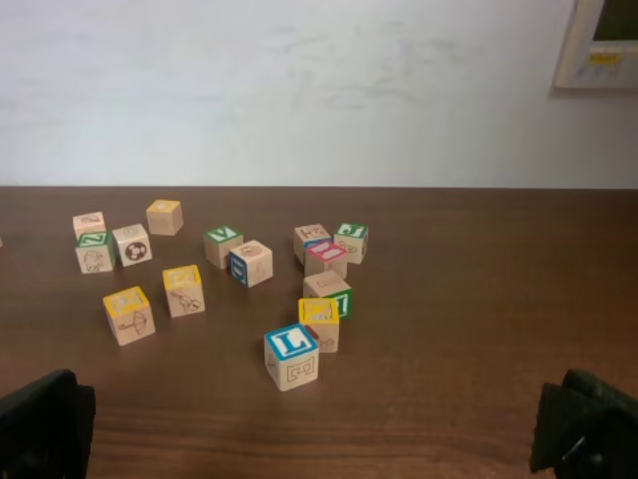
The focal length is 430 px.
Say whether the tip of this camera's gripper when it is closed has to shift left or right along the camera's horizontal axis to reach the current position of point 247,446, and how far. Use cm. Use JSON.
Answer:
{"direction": "left", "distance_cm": 3.8}

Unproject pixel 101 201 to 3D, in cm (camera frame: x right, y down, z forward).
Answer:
(-29.6, -5.2, 56.8)

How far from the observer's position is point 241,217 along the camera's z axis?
540 millimetres

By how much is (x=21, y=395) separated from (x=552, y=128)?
68.4 cm

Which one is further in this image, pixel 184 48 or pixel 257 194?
pixel 257 194

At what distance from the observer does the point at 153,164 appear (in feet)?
1.98

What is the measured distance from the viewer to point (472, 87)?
0.58 m

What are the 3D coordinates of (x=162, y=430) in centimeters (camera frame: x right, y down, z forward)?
(-10.1, 12.3, 27.1)

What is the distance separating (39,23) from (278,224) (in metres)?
0.39

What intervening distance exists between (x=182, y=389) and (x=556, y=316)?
0.32 m

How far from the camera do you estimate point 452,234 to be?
51.9cm

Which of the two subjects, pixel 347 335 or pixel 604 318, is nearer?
pixel 347 335

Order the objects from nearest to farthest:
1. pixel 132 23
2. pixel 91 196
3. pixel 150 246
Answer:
pixel 150 246 < pixel 132 23 < pixel 91 196

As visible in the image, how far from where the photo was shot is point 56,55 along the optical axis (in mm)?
525

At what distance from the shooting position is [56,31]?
1.679ft

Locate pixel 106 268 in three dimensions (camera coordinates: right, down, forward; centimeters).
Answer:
(-21.5, 2.9, 42.4)

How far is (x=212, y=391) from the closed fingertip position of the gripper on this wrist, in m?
0.23

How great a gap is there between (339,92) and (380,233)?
0.20 m

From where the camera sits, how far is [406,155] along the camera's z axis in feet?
2.04

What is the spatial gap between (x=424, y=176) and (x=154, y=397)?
481 mm

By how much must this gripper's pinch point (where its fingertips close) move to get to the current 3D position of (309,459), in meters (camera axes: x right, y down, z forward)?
(0.000, 0.098, 0.165)

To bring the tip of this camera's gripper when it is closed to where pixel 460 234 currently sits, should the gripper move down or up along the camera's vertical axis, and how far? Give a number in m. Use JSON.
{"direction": "up", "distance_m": 0.040}

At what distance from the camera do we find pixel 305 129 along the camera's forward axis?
23.36 inches

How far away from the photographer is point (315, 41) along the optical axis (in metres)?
0.54

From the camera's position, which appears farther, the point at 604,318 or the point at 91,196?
the point at 91,196

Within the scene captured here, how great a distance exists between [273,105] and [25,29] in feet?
1.05

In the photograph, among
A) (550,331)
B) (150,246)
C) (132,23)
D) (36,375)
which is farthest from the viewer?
(132,23)
